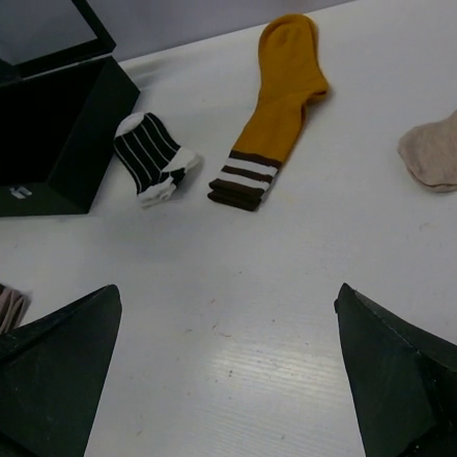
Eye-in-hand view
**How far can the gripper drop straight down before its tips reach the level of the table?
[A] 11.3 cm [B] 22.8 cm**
[B] 22.8 cm

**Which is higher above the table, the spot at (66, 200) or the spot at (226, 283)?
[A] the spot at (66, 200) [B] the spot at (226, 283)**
[A] the spot at (66, 200)

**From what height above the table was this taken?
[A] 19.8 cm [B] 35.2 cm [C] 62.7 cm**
[B] 35.2 cm

